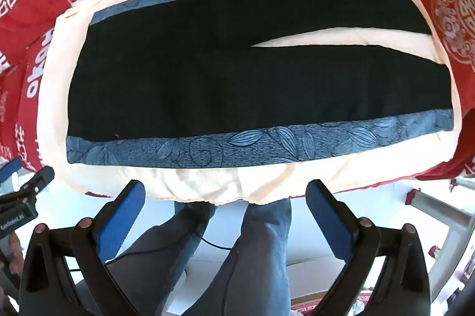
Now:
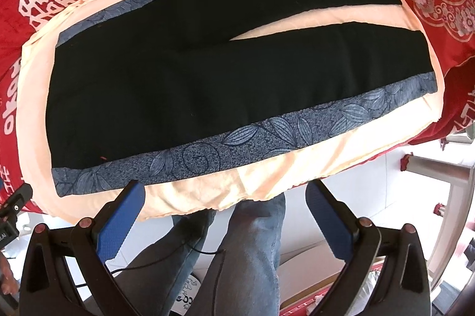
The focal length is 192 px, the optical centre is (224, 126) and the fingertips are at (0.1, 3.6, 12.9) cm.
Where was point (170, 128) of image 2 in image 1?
[182, 119]
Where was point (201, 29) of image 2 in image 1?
[228, 31]
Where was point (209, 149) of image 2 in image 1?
[214, 145]
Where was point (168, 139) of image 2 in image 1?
[179, 129]
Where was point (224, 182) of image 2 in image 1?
[223, 179]
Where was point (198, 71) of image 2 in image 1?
[217, 71]
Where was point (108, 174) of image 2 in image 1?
[118, 150]
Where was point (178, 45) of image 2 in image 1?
[204, 43]
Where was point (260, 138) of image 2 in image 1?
[264, 144]
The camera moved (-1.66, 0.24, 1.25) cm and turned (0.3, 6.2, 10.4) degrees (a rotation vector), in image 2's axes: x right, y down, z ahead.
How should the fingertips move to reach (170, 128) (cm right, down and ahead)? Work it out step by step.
In image 1: (182, 119)
Lens distortion: too large to triangulate
Depth by eye ≈ 25.1 cm
Right of the camera ≈ -7.3 cm
Down from the camera ≈ 0.2 cm
From the fingertips = (right, down, depth) − fingertips = (-7.3, 0.2, 25.1) − (0.1, 3.6, 12.9) = (-7.4, -3.4, 12.2) cm
Between the fingers? no
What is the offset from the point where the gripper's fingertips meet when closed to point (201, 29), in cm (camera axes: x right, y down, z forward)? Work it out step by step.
In image 1: (228, 31)
Lens distortion: too large to triangulate
Depth by eye ≈ 26.1 cm
Right of the camera ≈ -3.5 cm
Down from the camera ≈ -14.6 cm
From the fingertips = (right, down, depth) − fingertips = (-3.5, -14.6, 26.1) − (0.1, 3.6, 12.9) = (-3.6, -18.2, 13.2) cm
Between the fingers? no
